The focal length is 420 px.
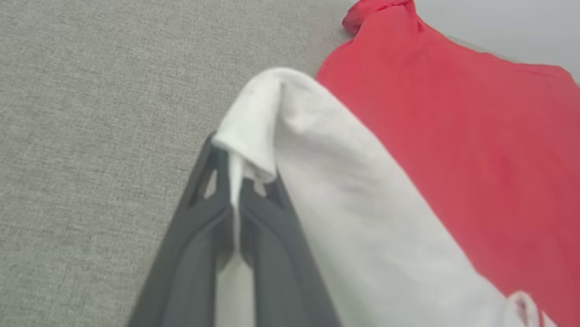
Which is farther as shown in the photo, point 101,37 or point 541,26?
point 541,26

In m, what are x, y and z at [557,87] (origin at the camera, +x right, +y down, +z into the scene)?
(0.274, -0.078, 0.443)

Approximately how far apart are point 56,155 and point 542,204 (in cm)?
30.0

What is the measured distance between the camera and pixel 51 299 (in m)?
0.155

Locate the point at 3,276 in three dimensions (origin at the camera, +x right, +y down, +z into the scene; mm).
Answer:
(-107, 43, 152)

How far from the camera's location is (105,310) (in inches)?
6.31

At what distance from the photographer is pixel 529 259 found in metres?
0.261

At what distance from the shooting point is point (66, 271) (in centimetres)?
16.1

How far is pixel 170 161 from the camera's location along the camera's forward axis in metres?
0.206

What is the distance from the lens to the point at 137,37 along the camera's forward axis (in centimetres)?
25.5

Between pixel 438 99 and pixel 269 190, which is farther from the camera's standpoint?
pixel 438 99

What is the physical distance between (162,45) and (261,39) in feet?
0.261

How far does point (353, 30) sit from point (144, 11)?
0.178 m

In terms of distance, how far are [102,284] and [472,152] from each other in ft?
0.828

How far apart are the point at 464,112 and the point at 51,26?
302 mm

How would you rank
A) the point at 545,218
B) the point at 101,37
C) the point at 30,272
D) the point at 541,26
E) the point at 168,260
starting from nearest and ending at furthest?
the point at 168,260 < the point at 30,272 < the point at 101,37 < the point at 545,218 < the point at 541,26

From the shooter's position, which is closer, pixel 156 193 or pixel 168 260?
pixel 168 260

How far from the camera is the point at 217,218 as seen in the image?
0.245 feet

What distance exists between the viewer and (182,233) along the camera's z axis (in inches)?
2.83

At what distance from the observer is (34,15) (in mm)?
234

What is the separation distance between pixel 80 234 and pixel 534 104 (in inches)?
15.39

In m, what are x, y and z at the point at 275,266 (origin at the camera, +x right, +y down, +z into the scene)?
(-0.003, 0.016, 0.070)

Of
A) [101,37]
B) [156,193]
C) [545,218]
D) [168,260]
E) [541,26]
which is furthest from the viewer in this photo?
[541,26]
